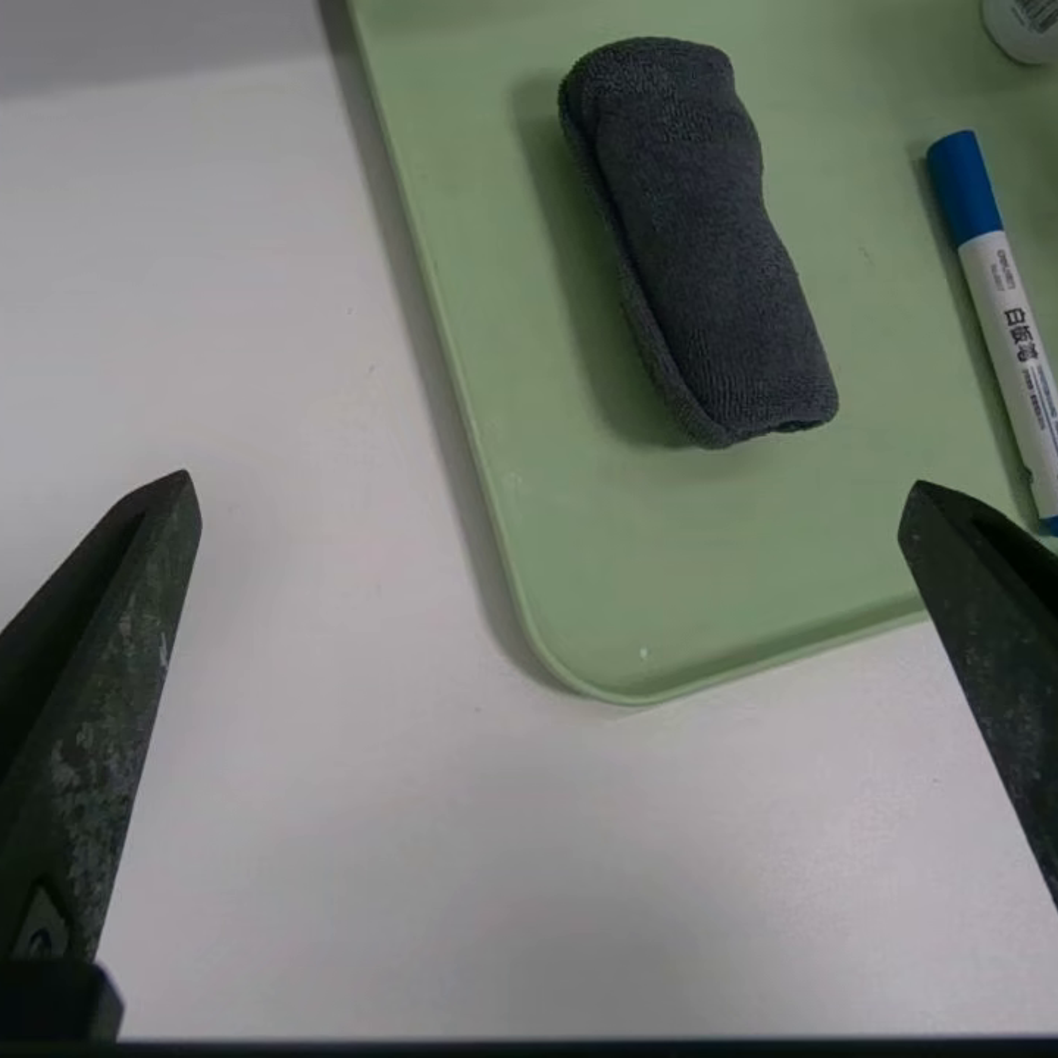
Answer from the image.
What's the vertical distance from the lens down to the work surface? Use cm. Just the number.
27.4

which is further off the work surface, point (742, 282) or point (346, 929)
point (742, 282)

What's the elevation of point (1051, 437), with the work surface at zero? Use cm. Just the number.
1.7

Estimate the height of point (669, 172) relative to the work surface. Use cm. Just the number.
4.2

